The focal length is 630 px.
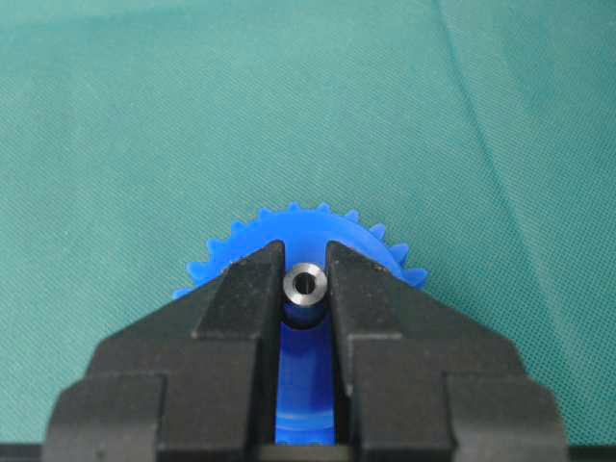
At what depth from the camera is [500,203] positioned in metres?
0.229

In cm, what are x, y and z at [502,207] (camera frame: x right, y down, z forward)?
(7.3, -1.2, 22.9)

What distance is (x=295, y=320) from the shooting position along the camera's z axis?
0.485 feet

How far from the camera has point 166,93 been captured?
256 mm

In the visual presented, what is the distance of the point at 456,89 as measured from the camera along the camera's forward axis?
253 millimetres

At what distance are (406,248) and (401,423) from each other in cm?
11.1

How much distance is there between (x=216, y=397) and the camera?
8.0 cm

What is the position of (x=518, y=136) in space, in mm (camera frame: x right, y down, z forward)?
(83, -40, 242)

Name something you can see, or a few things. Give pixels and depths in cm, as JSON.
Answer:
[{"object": "shaft", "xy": [306, 285], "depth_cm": 14.5}]

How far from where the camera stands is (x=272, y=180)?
23.7cm

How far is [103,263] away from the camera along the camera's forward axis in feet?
0.732

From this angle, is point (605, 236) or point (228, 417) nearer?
point (228, 417)

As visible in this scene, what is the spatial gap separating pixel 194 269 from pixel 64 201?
8.2cm

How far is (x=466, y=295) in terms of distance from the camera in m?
0.214

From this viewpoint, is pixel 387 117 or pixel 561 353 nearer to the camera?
pixel 561 353

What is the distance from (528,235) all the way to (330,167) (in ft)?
0.250

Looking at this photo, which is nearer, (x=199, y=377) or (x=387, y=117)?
(x=199, y=377)

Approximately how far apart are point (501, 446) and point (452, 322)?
26 millimetres
